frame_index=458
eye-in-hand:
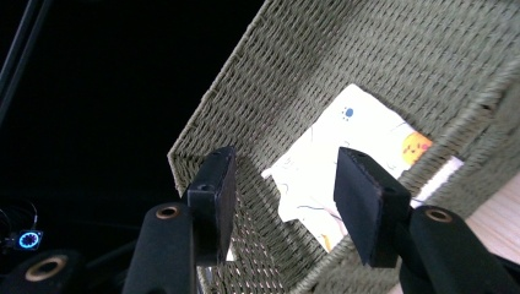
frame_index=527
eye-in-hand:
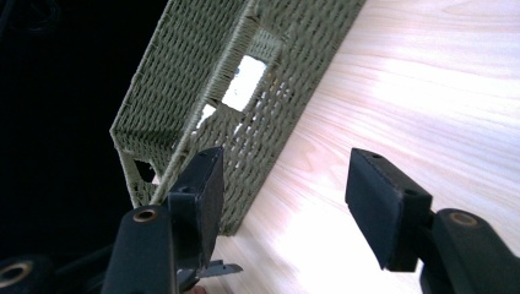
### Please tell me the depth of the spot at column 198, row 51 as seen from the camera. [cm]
47.3

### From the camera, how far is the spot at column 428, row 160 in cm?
20.7

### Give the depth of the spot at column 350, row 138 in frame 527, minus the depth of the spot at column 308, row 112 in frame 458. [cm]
-10.4

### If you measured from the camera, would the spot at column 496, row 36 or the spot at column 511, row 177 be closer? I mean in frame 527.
spot at column 511, row 177

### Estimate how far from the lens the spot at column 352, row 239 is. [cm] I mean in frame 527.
23.2

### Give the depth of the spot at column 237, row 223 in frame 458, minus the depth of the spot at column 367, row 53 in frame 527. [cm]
5.8

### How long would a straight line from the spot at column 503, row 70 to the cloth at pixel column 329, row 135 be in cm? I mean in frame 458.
18.4

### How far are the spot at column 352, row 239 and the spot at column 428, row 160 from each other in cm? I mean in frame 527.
9.0

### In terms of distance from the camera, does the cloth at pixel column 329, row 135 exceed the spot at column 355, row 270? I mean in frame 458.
yes

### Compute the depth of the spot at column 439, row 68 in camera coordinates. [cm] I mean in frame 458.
25.7

